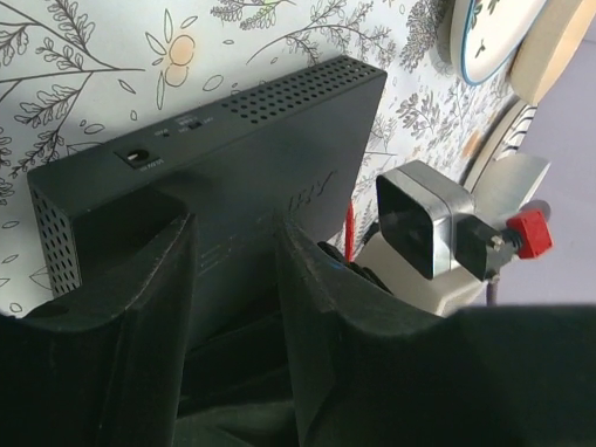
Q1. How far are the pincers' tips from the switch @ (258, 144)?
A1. About 2.9 cm.

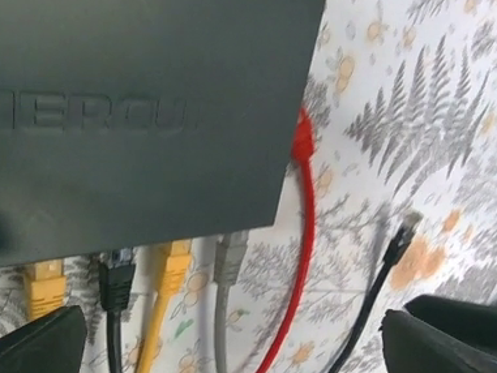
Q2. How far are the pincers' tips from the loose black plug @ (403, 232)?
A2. About 22.4 cm.

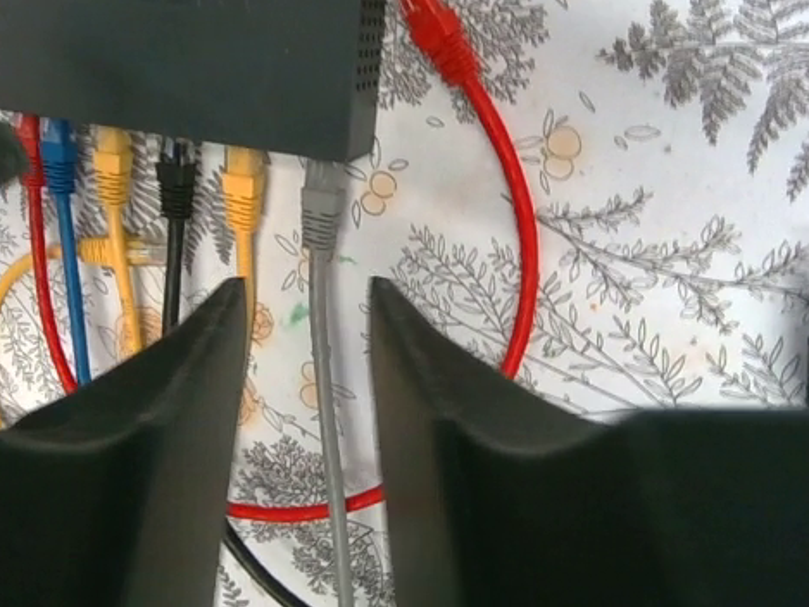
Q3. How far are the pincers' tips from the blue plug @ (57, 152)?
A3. About 16.5 cm.

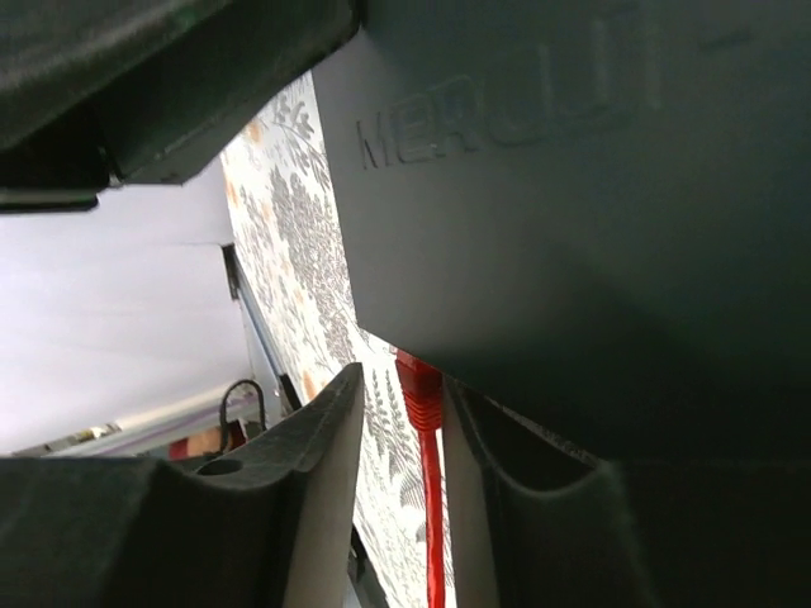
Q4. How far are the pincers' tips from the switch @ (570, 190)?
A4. About 9.8 cm.

